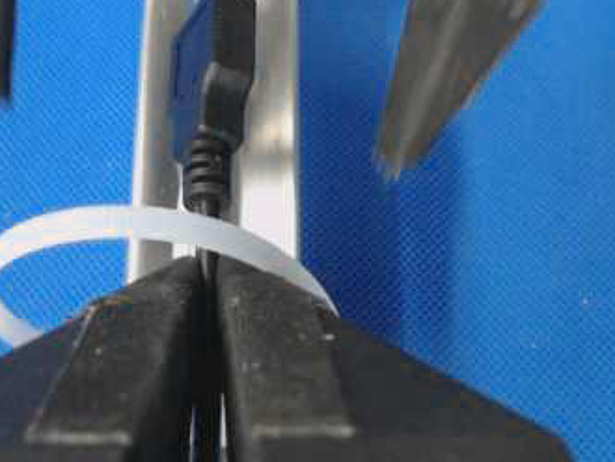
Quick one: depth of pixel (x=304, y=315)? I'd say 5.0 inches.
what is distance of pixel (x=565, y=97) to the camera Around 10.4 inches.
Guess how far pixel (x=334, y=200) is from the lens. It's about 9.6 inches away.
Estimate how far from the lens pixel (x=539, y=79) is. I'd estimate 10.4 inches.
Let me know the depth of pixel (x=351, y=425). Its depth is about 3.8 inches.
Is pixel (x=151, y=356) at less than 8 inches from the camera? yep
